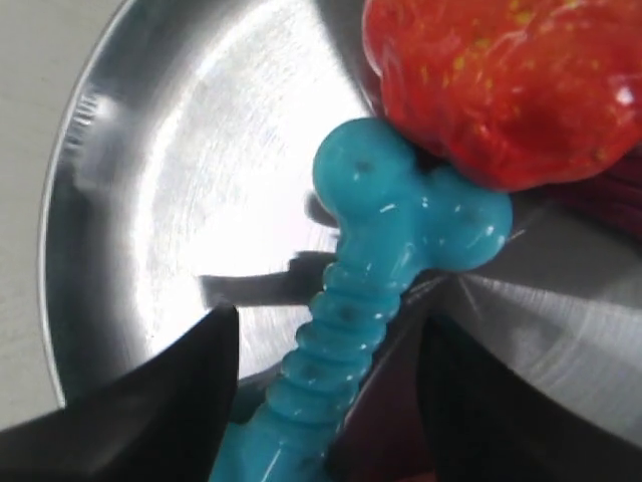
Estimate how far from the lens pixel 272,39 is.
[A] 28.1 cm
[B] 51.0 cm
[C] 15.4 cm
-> [C]
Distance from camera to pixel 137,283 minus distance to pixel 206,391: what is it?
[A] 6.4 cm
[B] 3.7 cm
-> [A]
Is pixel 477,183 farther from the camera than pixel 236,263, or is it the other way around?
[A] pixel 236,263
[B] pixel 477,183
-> [A]
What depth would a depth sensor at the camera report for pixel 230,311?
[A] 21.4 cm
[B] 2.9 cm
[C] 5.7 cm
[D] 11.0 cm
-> [D]
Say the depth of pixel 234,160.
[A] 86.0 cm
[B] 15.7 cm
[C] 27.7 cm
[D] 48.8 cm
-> [B]
